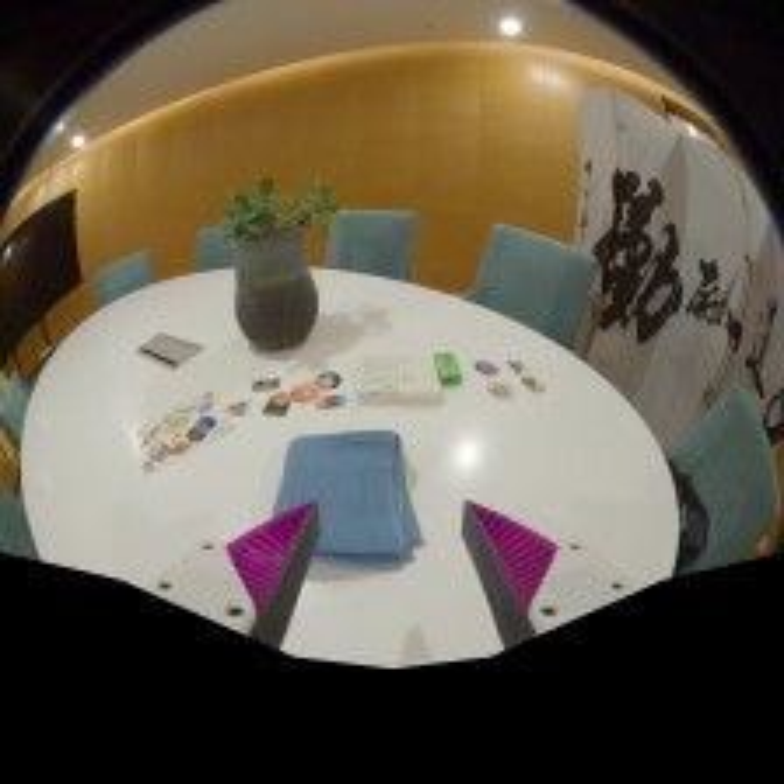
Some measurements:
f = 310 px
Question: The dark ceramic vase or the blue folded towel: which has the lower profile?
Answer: The blue folded towel.

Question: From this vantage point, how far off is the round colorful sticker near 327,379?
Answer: 605 millimeters.

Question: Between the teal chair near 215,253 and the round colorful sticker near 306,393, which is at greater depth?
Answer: The teal chair.

